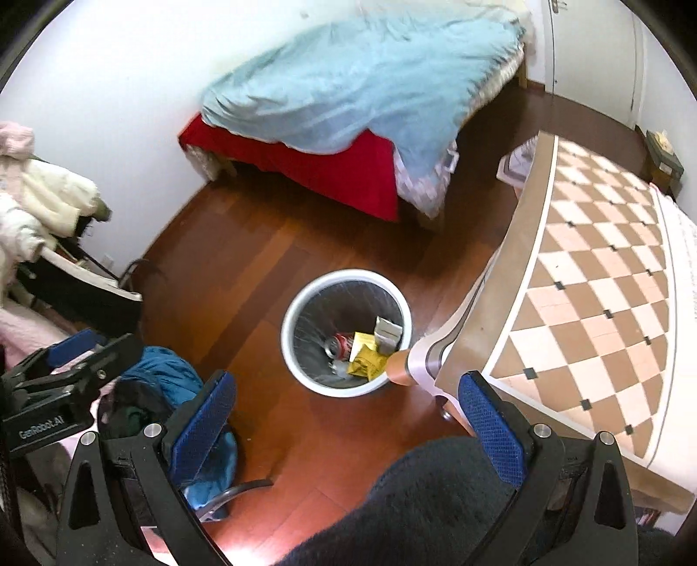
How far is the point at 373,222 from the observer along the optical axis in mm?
967

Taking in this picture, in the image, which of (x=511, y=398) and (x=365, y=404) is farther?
(x=365, y=404)

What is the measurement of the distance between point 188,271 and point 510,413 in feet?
4.577

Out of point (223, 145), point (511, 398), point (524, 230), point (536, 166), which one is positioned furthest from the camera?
point (223, 145)

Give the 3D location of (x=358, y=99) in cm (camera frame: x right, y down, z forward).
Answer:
(2.6, -43.7, 48.0)

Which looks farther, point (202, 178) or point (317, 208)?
point (202, 178)

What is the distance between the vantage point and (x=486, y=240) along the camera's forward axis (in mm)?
798

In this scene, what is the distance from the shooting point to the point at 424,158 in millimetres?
502

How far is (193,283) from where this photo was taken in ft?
3.656

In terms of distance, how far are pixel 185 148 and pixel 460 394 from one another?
181.6 cm

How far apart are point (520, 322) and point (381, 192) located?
0.605 metres

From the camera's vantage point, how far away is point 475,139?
42.70 inches

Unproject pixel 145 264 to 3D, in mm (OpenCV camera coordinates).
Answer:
(-1272, -198, 1347)

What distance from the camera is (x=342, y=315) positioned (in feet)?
2.046

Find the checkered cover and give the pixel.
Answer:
(601,279)

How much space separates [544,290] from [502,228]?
673 millimetres

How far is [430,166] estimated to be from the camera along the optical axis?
1.707 feet

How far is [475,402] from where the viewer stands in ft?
0.305
